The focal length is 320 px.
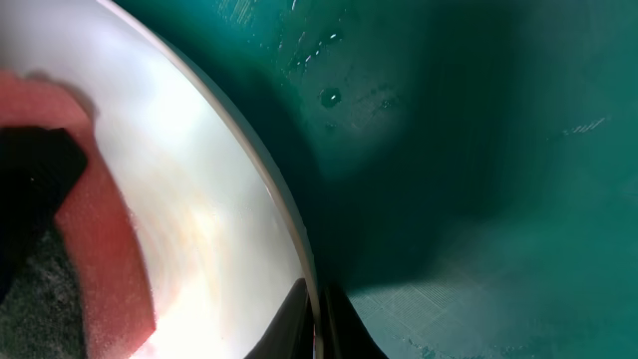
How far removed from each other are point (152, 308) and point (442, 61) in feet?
0.396

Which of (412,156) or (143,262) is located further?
(143,262)

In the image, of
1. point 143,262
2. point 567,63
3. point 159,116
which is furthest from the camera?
point 143,262

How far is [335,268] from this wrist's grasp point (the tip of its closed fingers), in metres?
0.010

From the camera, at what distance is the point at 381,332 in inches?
3.95

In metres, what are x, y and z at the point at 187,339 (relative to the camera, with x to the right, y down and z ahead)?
(-0.045, 0.057, 0.113)

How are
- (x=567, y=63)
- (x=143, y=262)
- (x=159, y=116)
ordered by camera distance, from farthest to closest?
(x=143, y=262), (x=159, y=116), (x=567, y=63)

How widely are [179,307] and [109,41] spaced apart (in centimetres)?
8.5

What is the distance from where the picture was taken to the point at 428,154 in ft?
0.264

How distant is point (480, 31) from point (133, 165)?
9.9cm

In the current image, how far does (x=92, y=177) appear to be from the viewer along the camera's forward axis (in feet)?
0.327

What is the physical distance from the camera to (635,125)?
0.219 ft

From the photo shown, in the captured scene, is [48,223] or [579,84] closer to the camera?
[579,84]

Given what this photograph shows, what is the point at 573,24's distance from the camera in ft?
0.210

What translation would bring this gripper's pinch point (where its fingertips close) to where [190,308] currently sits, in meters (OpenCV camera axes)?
(-0.042, 0.009, 0.014)

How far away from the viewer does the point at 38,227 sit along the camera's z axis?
92 mm

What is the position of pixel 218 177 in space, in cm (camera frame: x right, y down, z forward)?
(-2.7, 0.0, 8.9)

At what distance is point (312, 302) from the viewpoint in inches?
3.21

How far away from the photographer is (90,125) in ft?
0.315

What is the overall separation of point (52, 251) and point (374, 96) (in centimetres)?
10.5

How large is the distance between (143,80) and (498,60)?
0.088 m

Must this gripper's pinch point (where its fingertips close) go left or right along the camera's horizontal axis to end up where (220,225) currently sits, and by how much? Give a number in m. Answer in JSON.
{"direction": "left", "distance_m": 0.028}

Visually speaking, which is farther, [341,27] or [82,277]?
[82,277]

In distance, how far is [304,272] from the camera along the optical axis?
8.8 centimetres

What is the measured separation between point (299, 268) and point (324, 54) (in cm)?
5.7

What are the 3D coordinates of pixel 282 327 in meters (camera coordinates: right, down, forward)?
(-0.007, 0.030, 0.064)
